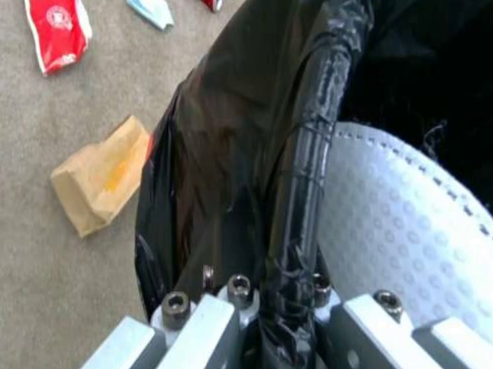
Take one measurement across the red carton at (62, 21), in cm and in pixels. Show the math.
Real size ≈ 9.9 cm
Opposite edges: (31, 29), (87, 15)
Size in the image = √((87 − 31)² + (29 − 15)²) = 58 px
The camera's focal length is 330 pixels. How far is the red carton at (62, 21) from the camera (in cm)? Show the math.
Distance from the camera = focal length × real size / size in the image = 330 × 9.9 / 58 = 56.3 cm
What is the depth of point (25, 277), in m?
0.456
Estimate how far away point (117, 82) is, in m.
0.653
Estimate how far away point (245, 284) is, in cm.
9.5
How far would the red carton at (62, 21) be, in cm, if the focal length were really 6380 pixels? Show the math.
Distance from the camera = focal length × real size / size in the image = 6380 × 9.9 / 58 = 1089.0 cm
